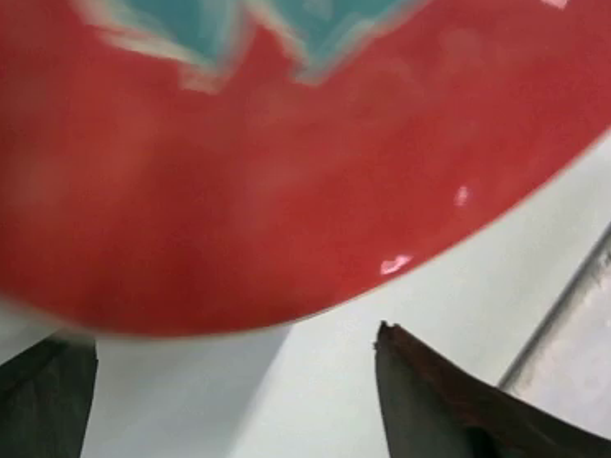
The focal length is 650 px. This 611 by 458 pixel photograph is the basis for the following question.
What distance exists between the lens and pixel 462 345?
236 millimetres

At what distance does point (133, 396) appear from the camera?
0.537 ft

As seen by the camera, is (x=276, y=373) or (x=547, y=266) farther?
(x=547, y=266)

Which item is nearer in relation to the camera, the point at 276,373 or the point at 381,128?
the point at 381,128

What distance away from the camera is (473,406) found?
0.10 m

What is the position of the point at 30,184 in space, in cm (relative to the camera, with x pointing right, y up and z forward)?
(-5.4, 0.9, 12.2)

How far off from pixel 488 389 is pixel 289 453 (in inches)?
4.88

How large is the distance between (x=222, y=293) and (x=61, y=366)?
5.0 cm

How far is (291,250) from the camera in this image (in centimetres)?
16.9

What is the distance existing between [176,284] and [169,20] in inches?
2.45

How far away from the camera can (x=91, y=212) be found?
0.434 ft

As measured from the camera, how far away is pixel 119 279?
5.70 inches

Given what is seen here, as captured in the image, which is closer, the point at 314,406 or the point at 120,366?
the point at 120,366

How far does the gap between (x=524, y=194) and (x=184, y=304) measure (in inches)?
4.62

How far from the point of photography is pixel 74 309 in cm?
14.2

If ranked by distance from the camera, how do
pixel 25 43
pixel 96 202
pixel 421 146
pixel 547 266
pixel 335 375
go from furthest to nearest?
pixel 547 266
pixel 335 375
pixel 421 146
pixel 96 202
pixel 25 43

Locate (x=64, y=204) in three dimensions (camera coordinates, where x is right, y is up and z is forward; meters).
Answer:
(-0.049, 0.005, 0.128)

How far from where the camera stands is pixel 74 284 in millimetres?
139

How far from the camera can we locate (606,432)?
0.33 m

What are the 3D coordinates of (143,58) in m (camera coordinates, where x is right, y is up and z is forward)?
(-0.031, 0.033, 0.123)

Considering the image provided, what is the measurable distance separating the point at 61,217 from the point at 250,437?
0.10 meters

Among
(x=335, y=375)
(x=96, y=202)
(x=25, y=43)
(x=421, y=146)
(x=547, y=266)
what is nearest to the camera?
(x=25, y=43)

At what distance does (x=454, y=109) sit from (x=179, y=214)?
0.08 metres
